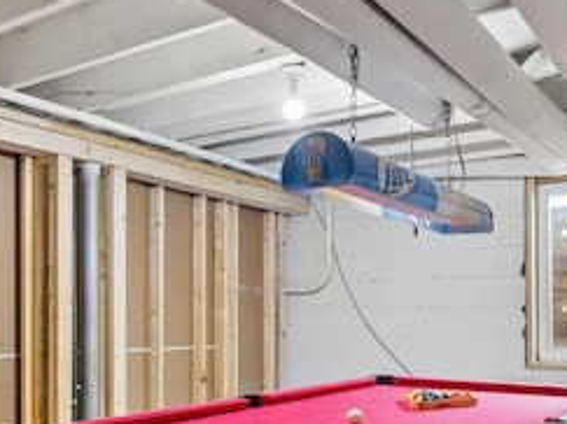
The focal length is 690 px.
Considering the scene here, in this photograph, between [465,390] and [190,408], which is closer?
[190,408]

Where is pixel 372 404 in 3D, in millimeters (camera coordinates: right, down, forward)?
(409, 886, 3057)

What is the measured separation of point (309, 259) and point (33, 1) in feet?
12.1

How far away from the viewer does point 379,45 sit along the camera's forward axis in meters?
2.33

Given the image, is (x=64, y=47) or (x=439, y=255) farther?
(x=439, y=255)

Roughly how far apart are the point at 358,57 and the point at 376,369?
3.36m

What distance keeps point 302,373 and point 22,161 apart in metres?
2.90

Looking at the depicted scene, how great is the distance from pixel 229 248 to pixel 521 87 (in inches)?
125

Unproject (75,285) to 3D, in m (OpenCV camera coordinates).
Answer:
(-1.25, 0.46, 4.20)

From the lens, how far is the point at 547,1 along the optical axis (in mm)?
2022

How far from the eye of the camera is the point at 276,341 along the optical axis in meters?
5.89

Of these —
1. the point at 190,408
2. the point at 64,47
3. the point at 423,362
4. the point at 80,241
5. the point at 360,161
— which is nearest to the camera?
the point at 360,161

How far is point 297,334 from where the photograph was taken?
591cm

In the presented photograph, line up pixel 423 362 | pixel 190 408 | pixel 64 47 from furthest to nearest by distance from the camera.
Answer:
pixel 423 362
pixel 64 47
pixel 190 408

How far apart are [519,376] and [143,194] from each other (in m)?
2.97

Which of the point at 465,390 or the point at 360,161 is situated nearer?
the point at 360,161

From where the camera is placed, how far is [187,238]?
5269mm

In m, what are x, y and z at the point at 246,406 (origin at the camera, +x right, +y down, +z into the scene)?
(-0.16, 0.84, 2.88)

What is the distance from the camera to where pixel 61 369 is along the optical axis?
395 centimetres

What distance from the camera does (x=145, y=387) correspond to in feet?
15.5

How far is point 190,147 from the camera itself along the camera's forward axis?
15.4 ft

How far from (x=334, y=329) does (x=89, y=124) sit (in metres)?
2.63

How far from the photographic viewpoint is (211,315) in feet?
17.8
